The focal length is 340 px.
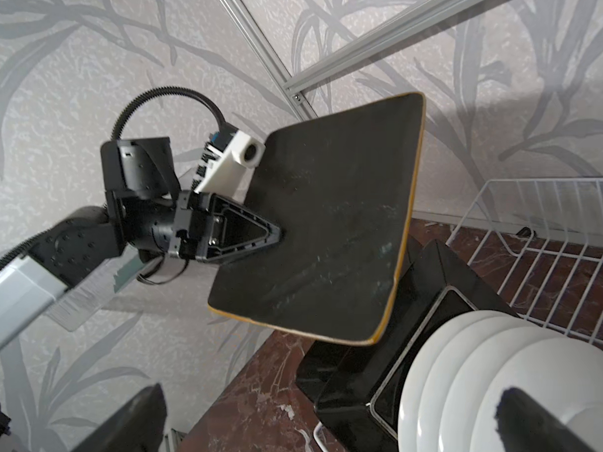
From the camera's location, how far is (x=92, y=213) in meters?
0.387

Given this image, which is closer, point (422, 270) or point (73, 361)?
point (422, 270)

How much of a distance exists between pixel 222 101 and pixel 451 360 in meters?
0.708

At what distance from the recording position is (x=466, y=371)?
0.281 metres

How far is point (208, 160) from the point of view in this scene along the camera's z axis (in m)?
0.384

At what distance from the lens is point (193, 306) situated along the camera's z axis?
831 mm

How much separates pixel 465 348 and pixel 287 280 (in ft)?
0.560

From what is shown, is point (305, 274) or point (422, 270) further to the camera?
point (422, 270)

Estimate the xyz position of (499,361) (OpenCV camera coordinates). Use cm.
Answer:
(16.5, 10.5, 27.2)

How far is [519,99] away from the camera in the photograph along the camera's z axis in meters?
0.445

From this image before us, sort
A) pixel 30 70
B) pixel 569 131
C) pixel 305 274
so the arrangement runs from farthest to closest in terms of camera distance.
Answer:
pixel 30 70
pixel 569 131
pixel 305 274

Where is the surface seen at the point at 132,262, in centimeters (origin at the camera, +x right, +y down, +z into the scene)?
(-32.1, 6.4, 67.5)

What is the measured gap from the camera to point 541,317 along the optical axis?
45.0 centimetres

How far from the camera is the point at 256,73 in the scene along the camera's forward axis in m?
0.819

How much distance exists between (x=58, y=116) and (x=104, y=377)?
514 millimetres

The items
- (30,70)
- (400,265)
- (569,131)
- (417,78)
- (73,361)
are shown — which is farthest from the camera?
(73,361)

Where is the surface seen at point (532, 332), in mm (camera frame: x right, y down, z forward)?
(210, 90, 293)

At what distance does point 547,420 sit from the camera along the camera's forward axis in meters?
0.074

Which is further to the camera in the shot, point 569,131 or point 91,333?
point 91,333

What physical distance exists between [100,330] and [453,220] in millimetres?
784

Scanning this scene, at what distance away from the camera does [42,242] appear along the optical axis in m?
0.353

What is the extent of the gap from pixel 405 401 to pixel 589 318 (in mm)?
296

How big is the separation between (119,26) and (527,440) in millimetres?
860
